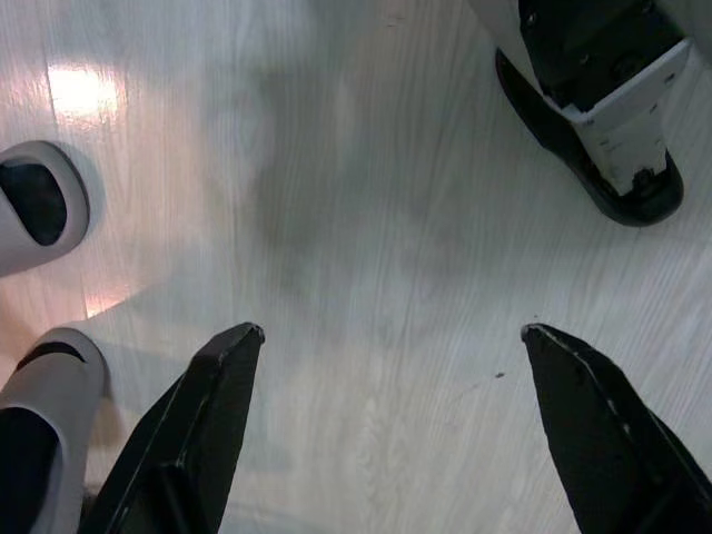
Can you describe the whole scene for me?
Your two gripper fingers reach in from the bottom left and bottom right over a smooth surface with a light wood grain. Rounded grey and black parts are at the left edge, and another grey and black part is at the top right. The middle of the surface is mostly clear, with soft shadows and a bright reflection towards the upper left.
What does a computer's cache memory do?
It keeps frequently used data close to the processor so it can be reached quickly.
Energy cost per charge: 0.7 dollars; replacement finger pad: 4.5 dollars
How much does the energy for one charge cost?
0.7 dollars
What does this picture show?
It shows a view from above of a pale wood-grain surface, with two dark gripper fingers at the bottom and some grey and black mechanical-looking parts at the sides.
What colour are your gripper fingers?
Black
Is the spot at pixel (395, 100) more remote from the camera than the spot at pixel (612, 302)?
No.
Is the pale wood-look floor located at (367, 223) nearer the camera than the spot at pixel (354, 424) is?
Yes.
